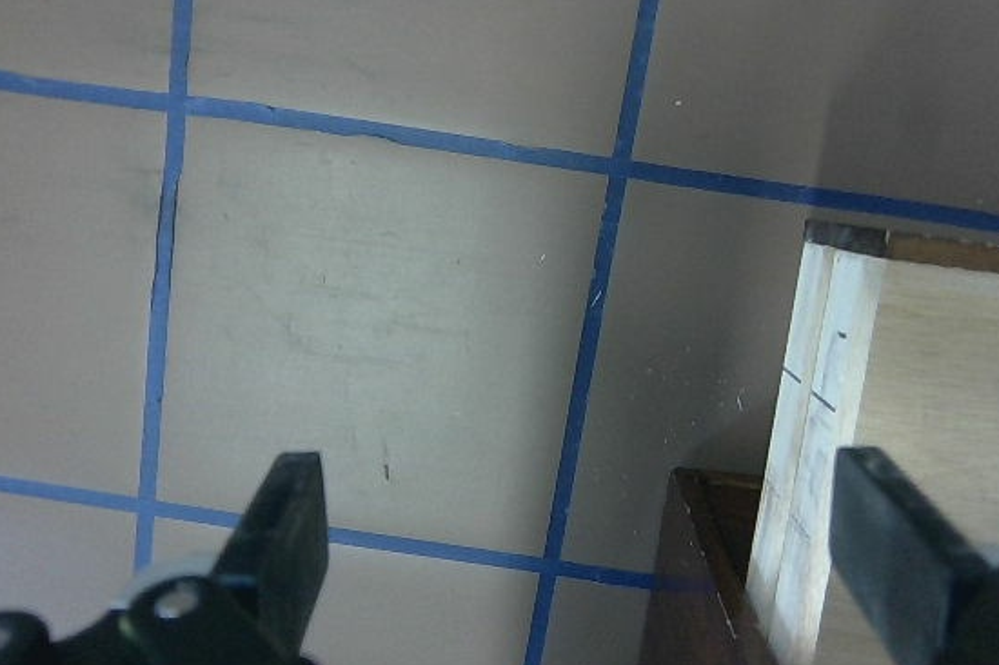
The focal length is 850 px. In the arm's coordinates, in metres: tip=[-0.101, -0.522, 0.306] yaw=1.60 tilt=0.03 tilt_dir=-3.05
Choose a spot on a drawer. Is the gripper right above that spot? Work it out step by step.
Drawer: pixel (941, 418)
Going straight down, the gripper lands at: (553, 227)
Gap right in the image ~ 0.144 m
Gap up in the image ~ -0.054 m
Image right, in the arm's axes = (cos(yaw), sin(yaw)) = (cos(1.60), sin(1.60)) = (-0.029, 1.000)
Image up, in the arm's axes = (-sin(yaw), cos(yaw)) = (-1.000, -0.029)
Move = gap right * image right + gap up * image up = 0.144 * (-0.029, 1.000) + (-0.054) * (-1.000, -0.029) = (0.050, 0.146) m
Target = tip + move = (-0.101, -0.522) + (0.050, 0.146) = (-0.051, -0.376) m
Distance to move = sqrt(0.050**2 + 0.146**2) = 0.154 m
Lined up (within 0.02 m)? 0.154 >= 0.02, so no
